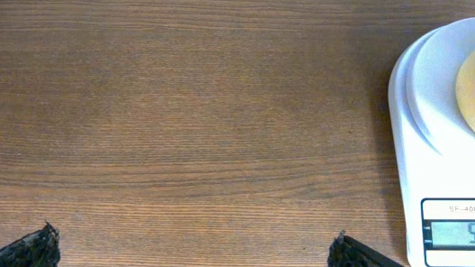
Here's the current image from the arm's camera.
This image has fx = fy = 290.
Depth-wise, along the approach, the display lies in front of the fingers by 0.109 m.
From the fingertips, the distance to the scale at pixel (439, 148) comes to 0.249 m.
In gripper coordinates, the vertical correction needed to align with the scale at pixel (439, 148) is 0.035 m down.
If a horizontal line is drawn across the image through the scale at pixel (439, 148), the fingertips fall below it.
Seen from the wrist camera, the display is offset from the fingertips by 0.215 m right.
